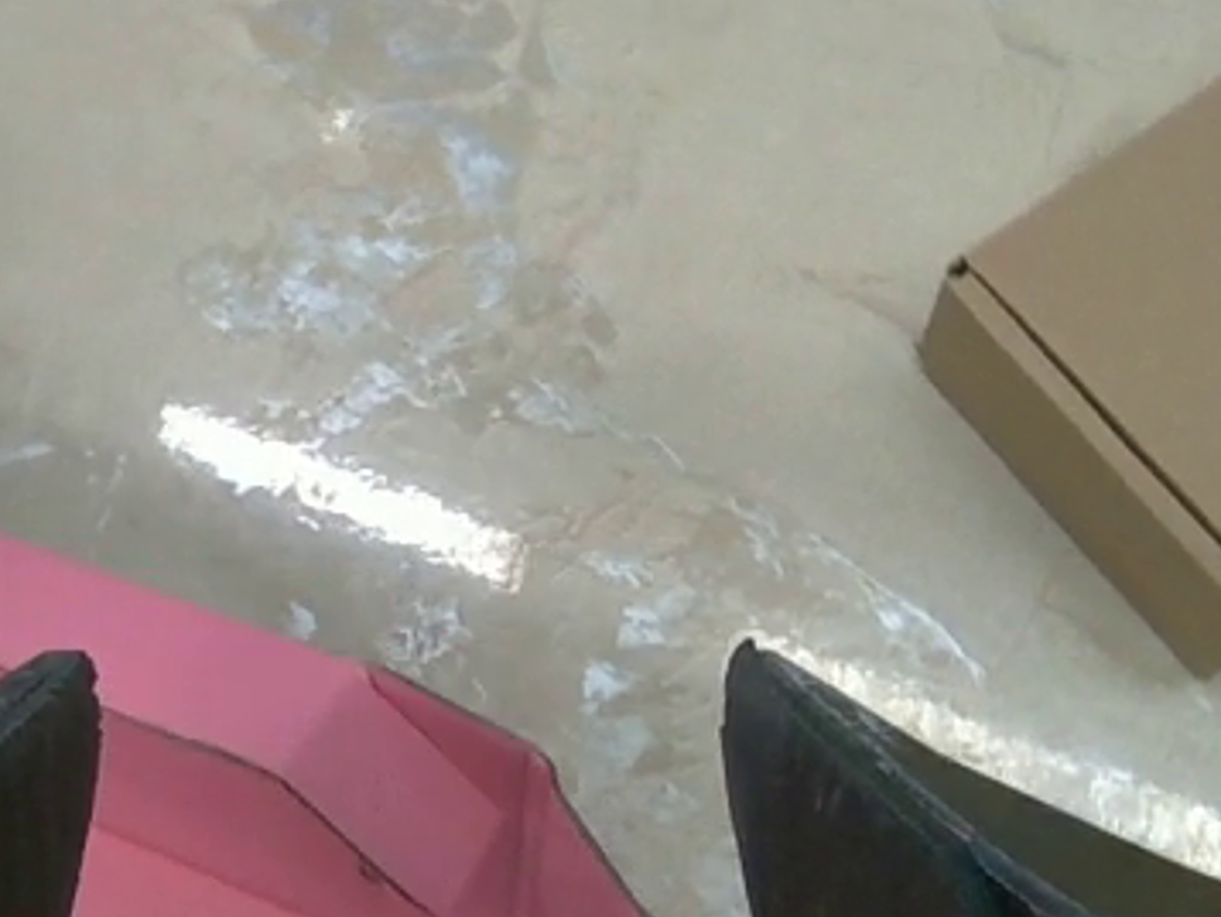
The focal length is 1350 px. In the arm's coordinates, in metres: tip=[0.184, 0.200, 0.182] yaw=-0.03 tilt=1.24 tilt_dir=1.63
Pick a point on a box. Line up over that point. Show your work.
Box: pixel (1219, 347)
Going straight down, the gripper lands at: (459, 723)
Error right in the picture ≈ 0.128 m
Error up in the picture ≈ 0.082 m
Picture right, in the arm's axes = (cos(yaw), sin(yaw)) = (cos(-0.03), sin(-0.03)) = (1.000, -0.030)
Picture up, in the arm's axes = (-sin(yaw), cos(yaw)) = (0.030, 1.000)
Move = error right × picture right + error up × picture up = 0.128 × (1.000, -0.030) + 0.082 × (0.030, 1.000) = (0.130, 0.078) m
Target = tip + move = (0.184, 0.200) + (0.130, 0.078) = (0.314, 0.278) m
Distance to move = √(0.130² + 0.078²) = 0.152 m
Already lined up (within 0.02 m)? 0.152 ≥ 0.02, so no
